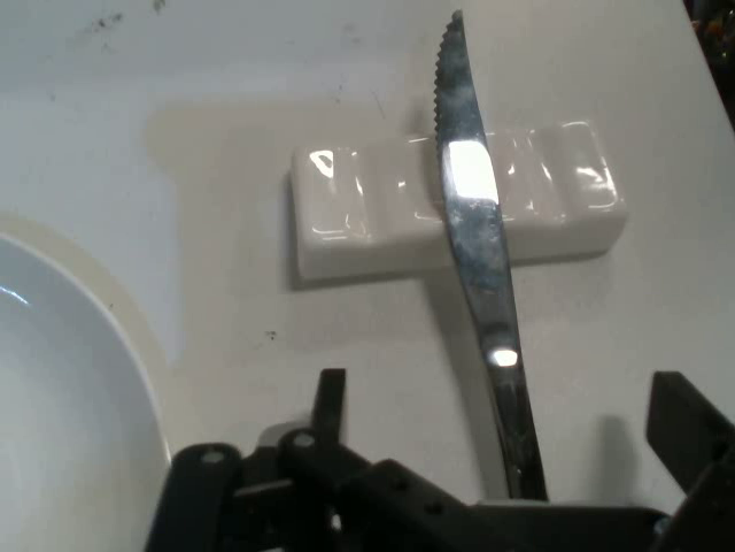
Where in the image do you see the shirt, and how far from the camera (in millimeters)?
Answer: I can't spot any shirt.
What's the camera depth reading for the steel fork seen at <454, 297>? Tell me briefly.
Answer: I don't see a steel fork.
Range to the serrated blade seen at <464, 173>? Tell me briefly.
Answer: The distance between the lens and the serrated blade seen at <464, 173> is 201mm.
